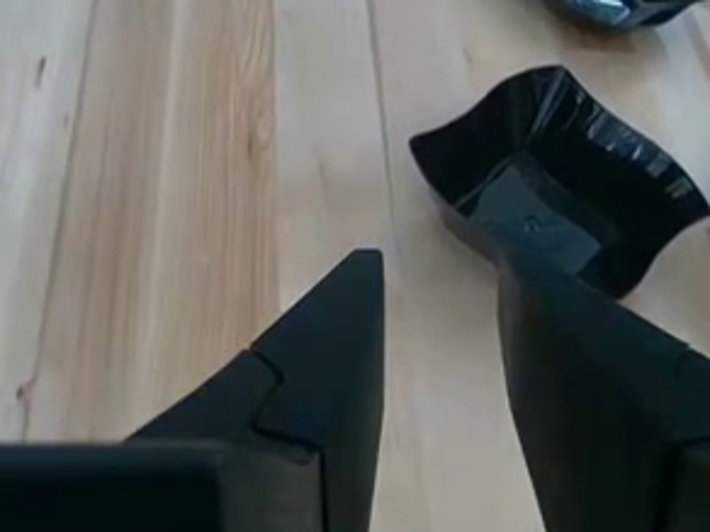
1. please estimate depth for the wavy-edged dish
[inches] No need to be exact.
12
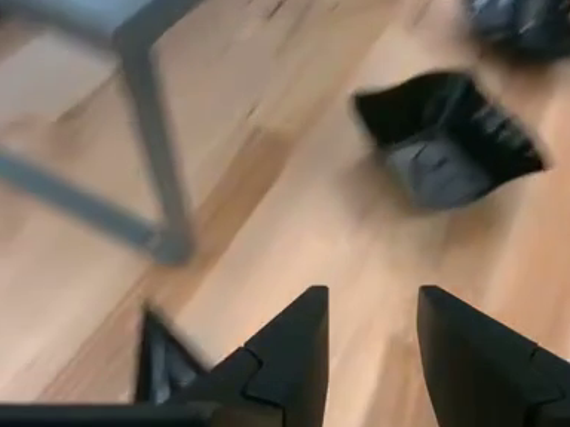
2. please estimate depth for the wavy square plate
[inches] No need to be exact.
12
